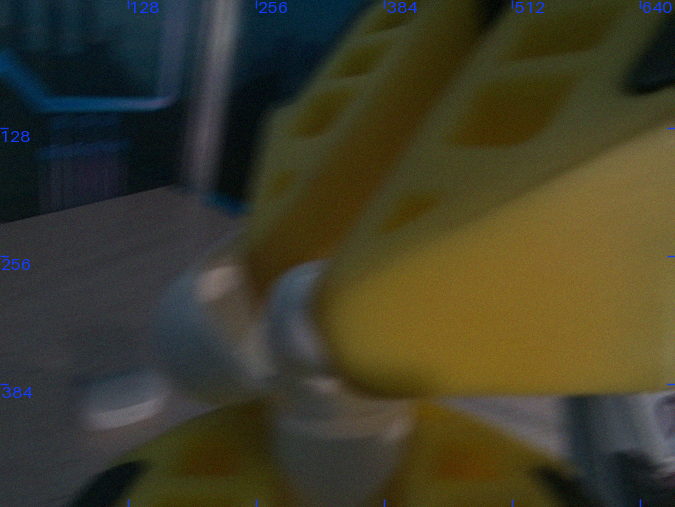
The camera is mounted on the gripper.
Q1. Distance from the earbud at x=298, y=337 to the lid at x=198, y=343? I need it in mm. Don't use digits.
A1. Thirteen millimetres.

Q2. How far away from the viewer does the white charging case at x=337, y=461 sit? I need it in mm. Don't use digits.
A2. Fifty-six millimetres.

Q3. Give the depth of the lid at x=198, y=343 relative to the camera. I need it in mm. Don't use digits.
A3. Fifty-two millimetres.

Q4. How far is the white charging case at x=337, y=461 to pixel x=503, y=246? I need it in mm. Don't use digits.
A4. Thirty-six millimetres.

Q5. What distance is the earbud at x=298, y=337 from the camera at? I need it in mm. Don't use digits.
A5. Forty-nine millimetres.

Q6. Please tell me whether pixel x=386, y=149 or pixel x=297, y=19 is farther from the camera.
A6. Pixel x=297, y=19.

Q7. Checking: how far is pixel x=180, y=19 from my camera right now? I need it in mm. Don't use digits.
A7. Six hundred sixty-nine millimetres.

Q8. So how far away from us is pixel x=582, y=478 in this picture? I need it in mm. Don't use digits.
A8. Four hundred thirty-seven millimetres.

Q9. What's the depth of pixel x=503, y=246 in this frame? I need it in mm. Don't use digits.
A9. Thirty-eight millimetres.

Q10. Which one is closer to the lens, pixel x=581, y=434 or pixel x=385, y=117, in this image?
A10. Pixel x=385, y=117.

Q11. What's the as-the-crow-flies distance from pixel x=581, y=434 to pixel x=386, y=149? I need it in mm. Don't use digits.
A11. Five hundred fifty-eight millimetres.

